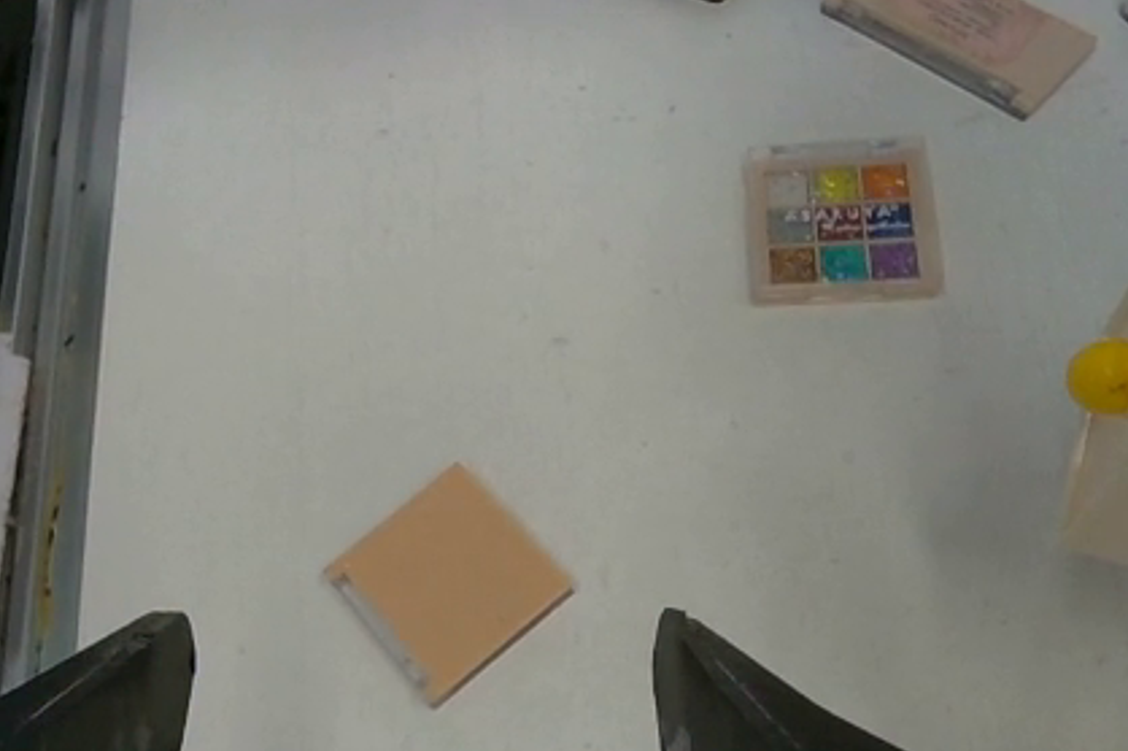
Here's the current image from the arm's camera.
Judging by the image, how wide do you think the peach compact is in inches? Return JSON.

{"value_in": 2.7}

